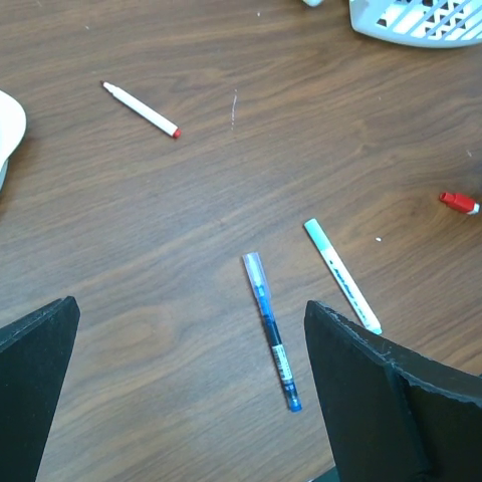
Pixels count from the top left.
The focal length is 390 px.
<question>Is the red cap at (458, 201) less than 0.3 meters from where the fingers end?</question>
<answer>nope</answer>
<question>Is the blue pen at (252, 260) less than 0.5 meters from where the fingers end?</question>
<answer>yep</answer>
<question>Is the white pen at (128, 99) less than 0.6 meters from where the fingers end?</question>
<answer>yep</answer>
